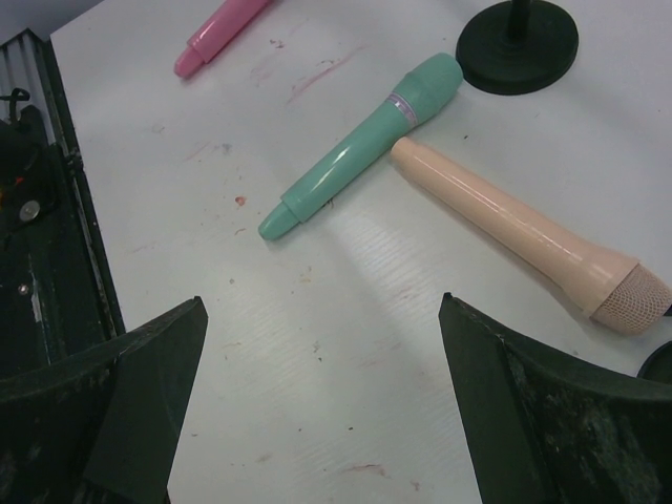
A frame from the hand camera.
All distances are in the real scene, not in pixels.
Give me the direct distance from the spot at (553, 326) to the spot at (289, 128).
~314 mm
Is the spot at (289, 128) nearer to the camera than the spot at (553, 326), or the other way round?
the spot at (553, 326)
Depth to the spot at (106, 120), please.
~526 mm
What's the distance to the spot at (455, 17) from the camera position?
~439 mm
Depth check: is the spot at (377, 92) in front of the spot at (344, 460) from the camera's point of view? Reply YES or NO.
NO
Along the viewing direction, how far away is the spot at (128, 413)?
~95 mm
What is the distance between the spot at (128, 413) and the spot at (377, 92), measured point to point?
~401 mm
